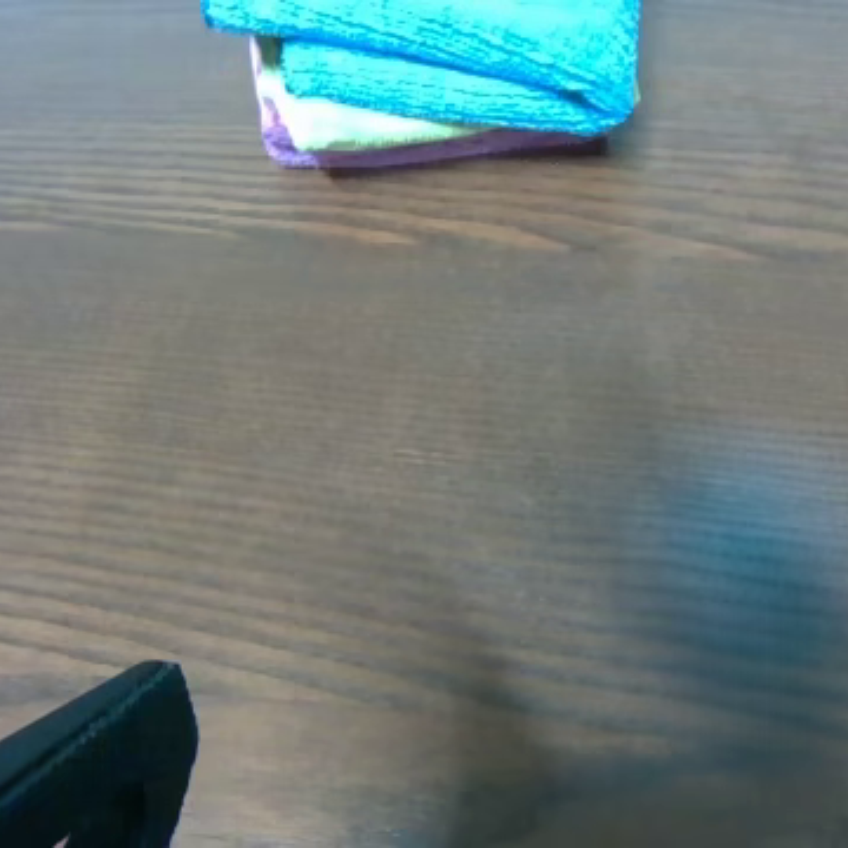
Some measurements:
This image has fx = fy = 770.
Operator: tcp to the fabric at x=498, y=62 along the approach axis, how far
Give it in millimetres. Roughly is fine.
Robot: 238 mm.
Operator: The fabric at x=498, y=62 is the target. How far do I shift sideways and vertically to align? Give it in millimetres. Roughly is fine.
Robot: 10 mm to the left and 69 mm up.
